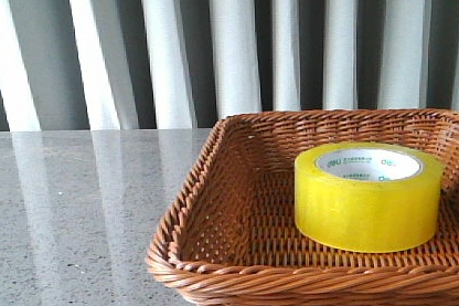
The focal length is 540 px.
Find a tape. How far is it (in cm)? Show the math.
Location: (367, 197)
Endpoints: (295, 197), (438, 197)
Span in pixels = 438 − 295 = 143 px
Actual span ≈ 10.6 cm
Distance from the camera = focal length × actual span ÷ span in pixels = 540 × 10.6 ÷ 143 = 40.0 cm
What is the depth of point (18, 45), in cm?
70.8
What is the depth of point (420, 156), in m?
0.423
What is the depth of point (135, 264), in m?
0.401
